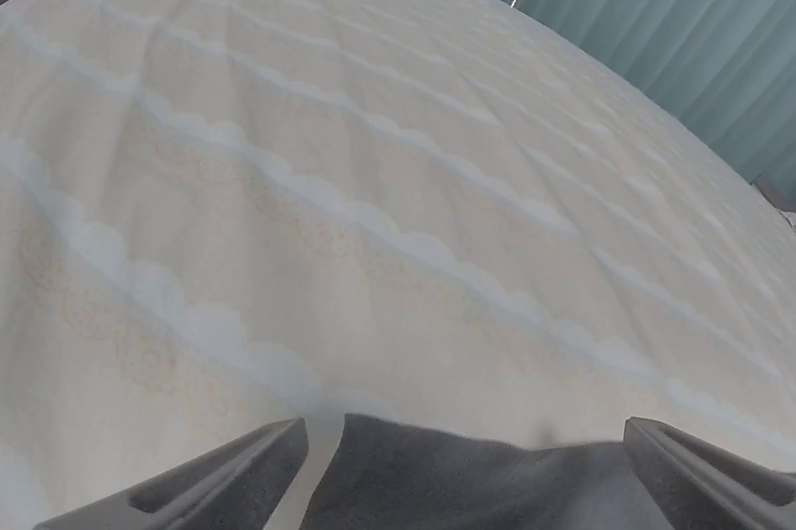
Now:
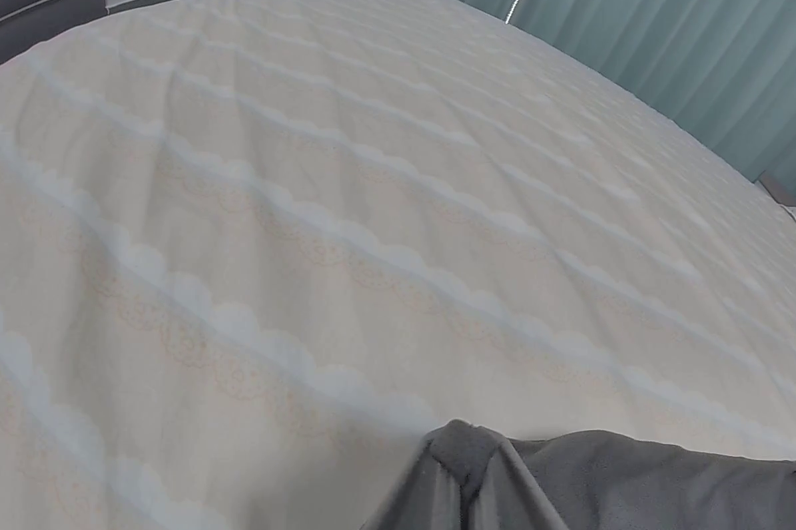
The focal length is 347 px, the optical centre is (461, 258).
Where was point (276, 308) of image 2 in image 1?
[270, 312]
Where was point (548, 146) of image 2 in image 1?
[569, 133]
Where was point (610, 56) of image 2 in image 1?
[615, 50]
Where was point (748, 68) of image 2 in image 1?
[752, 71]
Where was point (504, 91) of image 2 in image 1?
[520, 72]
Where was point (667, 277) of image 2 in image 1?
[694, 279]
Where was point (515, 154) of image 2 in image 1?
[538, 138]
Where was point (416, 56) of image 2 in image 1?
[427, 29]
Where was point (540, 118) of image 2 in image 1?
[558, 103]
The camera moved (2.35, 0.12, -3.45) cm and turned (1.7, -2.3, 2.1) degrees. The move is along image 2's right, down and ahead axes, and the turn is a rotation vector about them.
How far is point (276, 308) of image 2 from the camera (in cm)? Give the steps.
Match in image 1: (270, 312)
Lens distortion: too large to triangulate
Depth by eye ~ 14.5 cm
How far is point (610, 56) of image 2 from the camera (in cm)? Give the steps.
Match in image 1: (615, 50)
Lens distortion: too large to triangulate
Depth by eye ~ 115.7 cm
